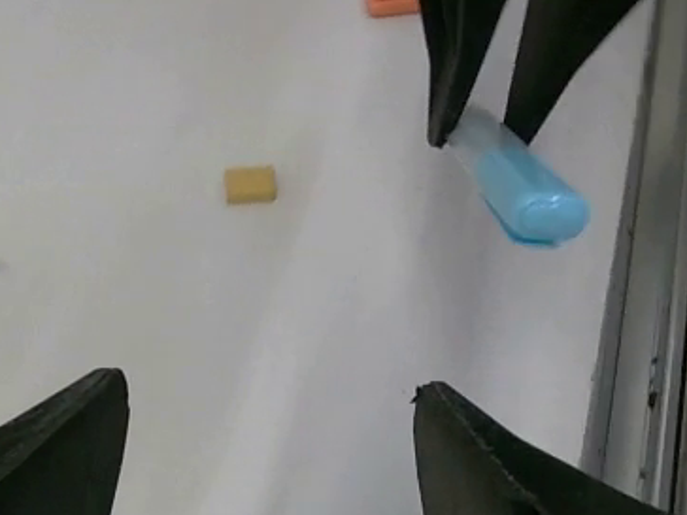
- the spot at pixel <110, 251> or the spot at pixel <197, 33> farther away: spot at pixel <197, 33>
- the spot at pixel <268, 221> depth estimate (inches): 19.6
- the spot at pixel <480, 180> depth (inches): 9.6
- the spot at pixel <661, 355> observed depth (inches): 18.6
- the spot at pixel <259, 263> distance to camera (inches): 19.0
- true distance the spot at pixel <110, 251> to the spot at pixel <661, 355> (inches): 14.1
